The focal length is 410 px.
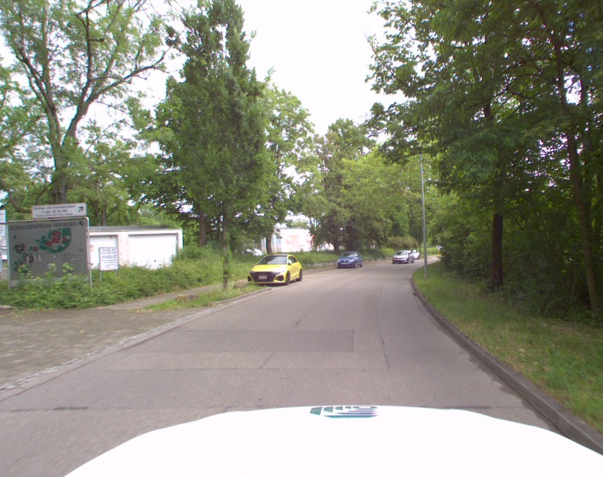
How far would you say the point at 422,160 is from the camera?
326 inches

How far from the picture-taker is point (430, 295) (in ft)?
39.2

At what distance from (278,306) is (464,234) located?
10695 millimetres

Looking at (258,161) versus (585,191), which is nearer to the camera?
(585,191)

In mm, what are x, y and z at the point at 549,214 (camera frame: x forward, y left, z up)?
(9443, -5969, 564)

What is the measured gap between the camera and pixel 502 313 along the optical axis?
8.07 m

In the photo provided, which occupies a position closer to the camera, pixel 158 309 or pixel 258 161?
pixel 158 309

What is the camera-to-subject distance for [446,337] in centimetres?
699

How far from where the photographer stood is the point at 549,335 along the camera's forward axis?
5.66 meters

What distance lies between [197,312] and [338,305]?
3872 mm

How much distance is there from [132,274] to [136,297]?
1.63 metres

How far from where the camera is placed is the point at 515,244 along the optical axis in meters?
10.9

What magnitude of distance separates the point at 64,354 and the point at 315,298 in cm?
814

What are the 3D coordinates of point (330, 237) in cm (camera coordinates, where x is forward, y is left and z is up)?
(4482, -333, 11)

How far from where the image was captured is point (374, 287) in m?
17.7

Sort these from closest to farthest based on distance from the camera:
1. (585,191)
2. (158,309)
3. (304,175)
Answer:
(585,191)
(158,309)
(304,175)

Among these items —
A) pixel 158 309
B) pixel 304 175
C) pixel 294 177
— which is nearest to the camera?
pixel 158 309

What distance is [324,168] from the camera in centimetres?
4695

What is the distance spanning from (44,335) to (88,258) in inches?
200

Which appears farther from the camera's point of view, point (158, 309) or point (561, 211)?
point (158, 309)

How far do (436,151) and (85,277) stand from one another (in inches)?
440

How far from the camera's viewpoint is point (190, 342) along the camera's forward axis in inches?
293

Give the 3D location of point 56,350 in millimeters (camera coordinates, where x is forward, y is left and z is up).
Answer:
(7154, 3989, -1814)
